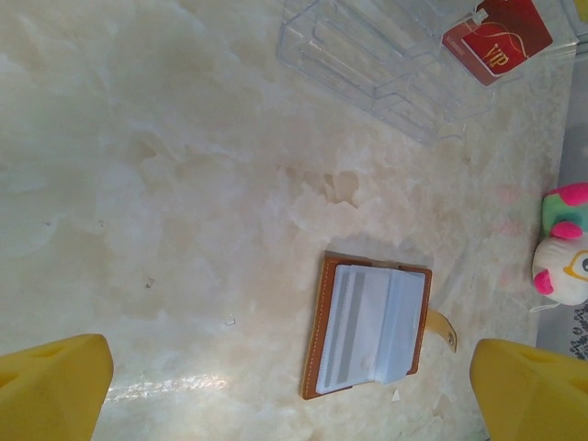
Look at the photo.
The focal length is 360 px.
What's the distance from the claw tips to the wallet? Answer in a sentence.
Distance from the claw tips to the wallet is estimated at 8.3 inches.

